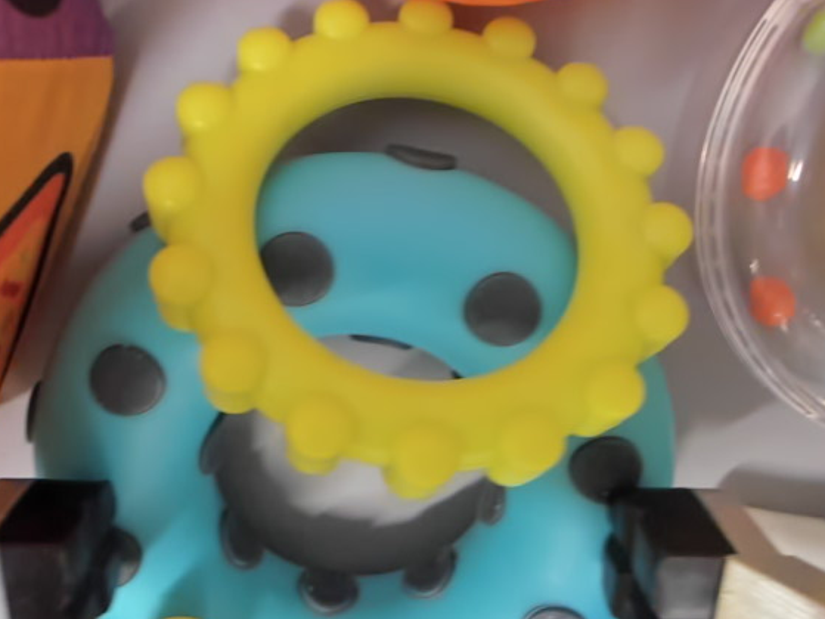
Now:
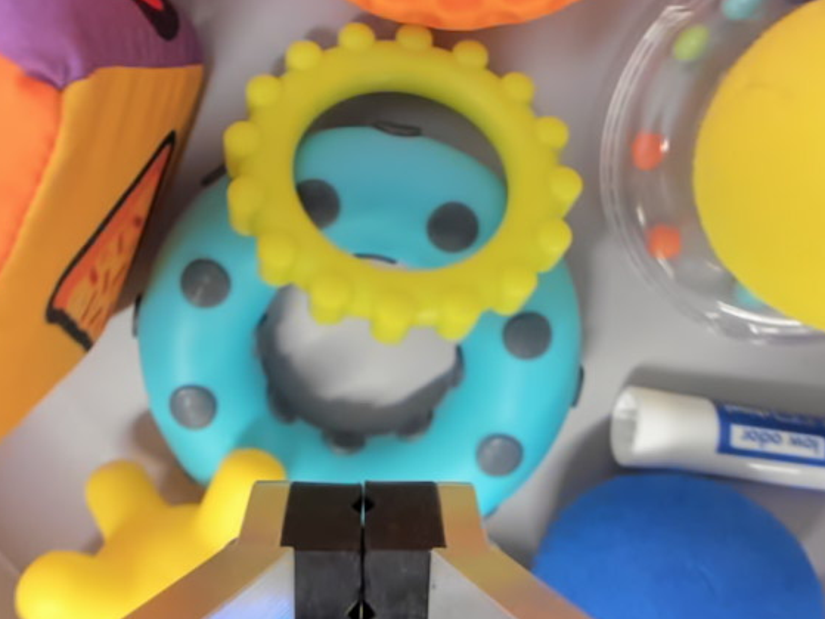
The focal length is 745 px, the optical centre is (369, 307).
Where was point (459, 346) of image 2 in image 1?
hidden
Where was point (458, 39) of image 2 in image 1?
[491, 16]
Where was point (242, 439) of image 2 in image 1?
[175, 598]
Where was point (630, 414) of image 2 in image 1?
hidden
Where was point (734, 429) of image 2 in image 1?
out of view
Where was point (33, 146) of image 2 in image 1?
out of view
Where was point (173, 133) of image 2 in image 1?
[67, 157]
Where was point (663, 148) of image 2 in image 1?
[787, 172]
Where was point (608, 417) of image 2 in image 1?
hidden
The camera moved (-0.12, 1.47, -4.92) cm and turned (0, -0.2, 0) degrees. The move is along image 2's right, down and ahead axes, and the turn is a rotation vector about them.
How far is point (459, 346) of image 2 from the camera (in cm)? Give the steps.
Same point in image 1: hidden, so can't triangulate
Depth ≈ 16.7 cm
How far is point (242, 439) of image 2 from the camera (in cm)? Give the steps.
Same point in image 1: (175, 598)
Lens distortion: small
With the camera's turn undone = (175, 598) rotated by (0, 0.2, 0) degrees = (178, 598)
Disparity in y = 598 − 439 = 159 px
Pixels from centre = 598 − 307 = 291 px
Depth = (focal length × move down − pixels from centre × move ahead) ÷ disparity = (745 × 1.47 − 291 × (-4.92)) ÷ 159 = (1095.15 − (-1431.72)) ÷ 159 = 2526.87 ÷ 159 = 15.9 cm
